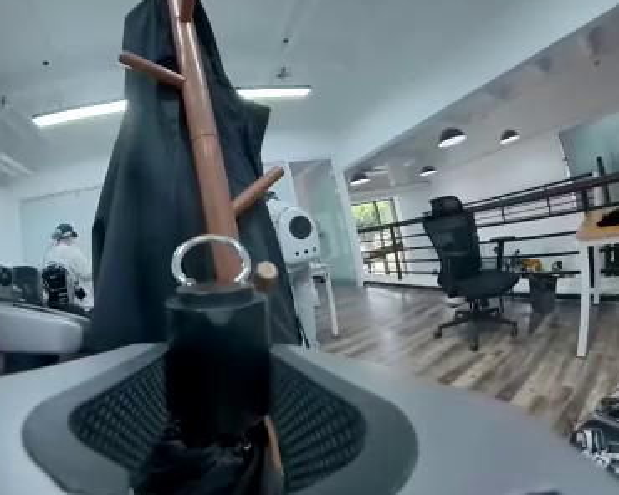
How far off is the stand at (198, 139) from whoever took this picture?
~0.25 meters.
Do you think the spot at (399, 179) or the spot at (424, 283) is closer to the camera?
The spot at (424, 283).
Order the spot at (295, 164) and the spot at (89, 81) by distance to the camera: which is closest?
The spot at (89, 81).
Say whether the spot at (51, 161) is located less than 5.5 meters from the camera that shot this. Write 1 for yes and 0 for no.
1
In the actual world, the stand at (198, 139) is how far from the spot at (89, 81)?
~3.80 meters.
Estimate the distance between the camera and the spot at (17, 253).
~2.08 meters.
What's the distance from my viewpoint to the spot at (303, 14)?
~2.47 meters.
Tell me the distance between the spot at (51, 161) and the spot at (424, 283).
~5.97 meters.
